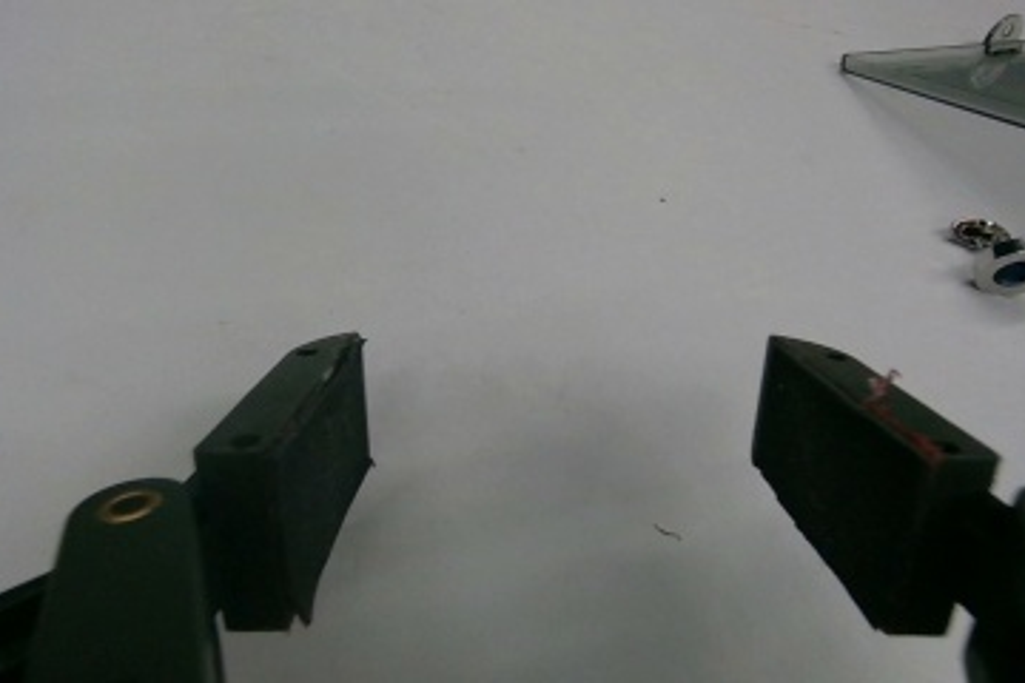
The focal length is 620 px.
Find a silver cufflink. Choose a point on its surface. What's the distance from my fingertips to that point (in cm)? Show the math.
Where the fingertips would meet: at (556, 383), depth ≈ 11.4 cm
Silver cufflink: at (1017, 263), depth ≈ 16.3 cm
Forward = object depth − fingertip depth = 16.3 − 11.4 = 4.9 cm
Right of the fingertips ≈ 12.7 cm
Down from the fingertips ≈ -2.8 cm
Total distance = √(forward² + right² + down²) = √(4.9² + 12.7² + (-2.8)²) = 13.9 cm
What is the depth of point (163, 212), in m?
0.14
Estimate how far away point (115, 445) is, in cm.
11.0
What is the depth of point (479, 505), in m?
0.11
